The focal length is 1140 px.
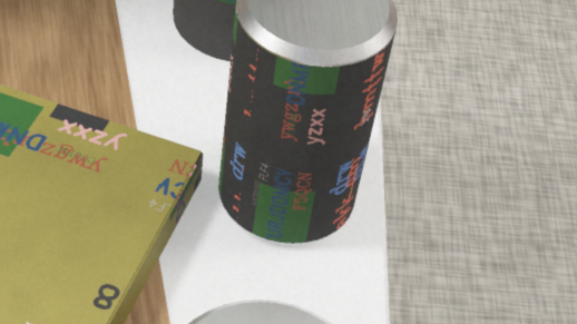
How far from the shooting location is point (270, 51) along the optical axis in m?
0.45

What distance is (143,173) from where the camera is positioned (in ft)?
1.72

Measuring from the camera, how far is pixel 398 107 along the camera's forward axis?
61.17 inches

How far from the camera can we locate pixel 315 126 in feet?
1.54

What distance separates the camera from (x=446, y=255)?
54.76 inches

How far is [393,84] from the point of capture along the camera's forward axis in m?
1.58

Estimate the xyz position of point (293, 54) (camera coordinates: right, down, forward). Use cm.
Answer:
(0.2, -4.2, 44.5)

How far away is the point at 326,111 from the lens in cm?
46.5

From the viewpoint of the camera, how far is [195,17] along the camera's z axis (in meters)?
0.60

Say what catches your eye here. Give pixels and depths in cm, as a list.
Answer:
- can (302,96): 45.7 cm

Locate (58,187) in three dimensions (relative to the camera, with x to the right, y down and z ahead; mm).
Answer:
(-104, 12, 513)
